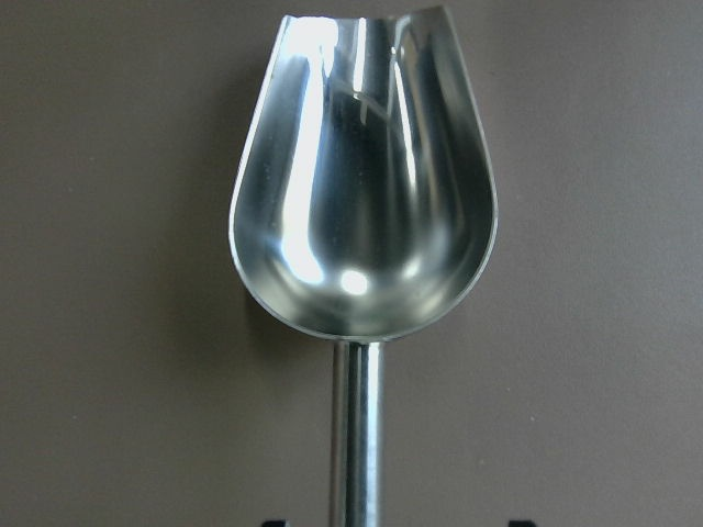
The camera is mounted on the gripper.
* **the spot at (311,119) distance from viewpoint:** 21.1 cm
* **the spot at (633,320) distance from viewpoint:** 21.9 cm
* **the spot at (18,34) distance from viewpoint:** 23.6 cm
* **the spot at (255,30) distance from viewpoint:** 23.4 cm
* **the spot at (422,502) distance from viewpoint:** 21.6 cm
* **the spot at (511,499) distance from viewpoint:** 21.5 cm
